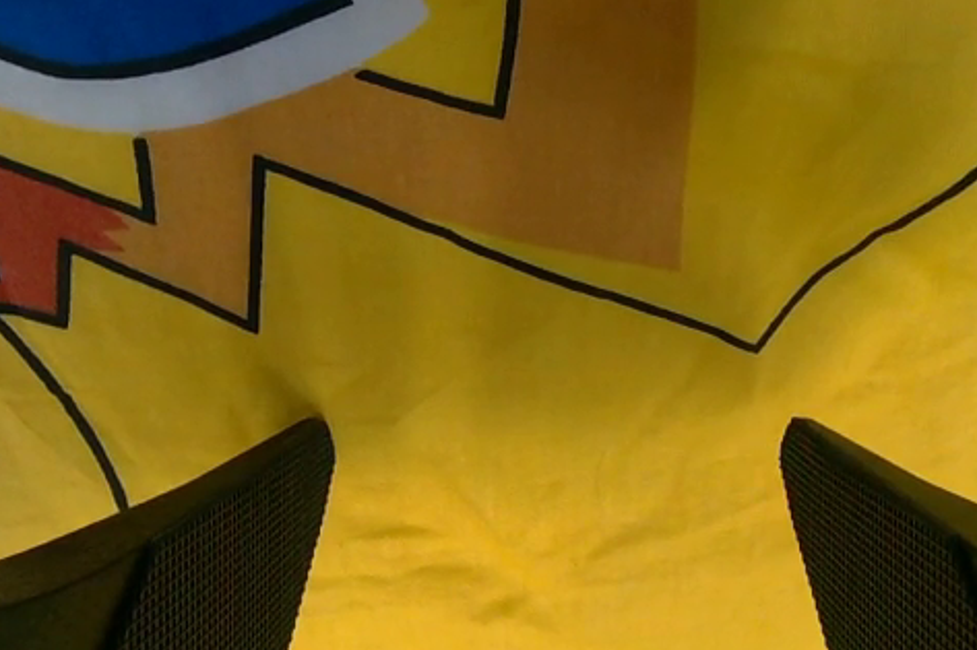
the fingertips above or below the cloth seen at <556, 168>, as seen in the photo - below
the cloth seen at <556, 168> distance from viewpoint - 12 cm
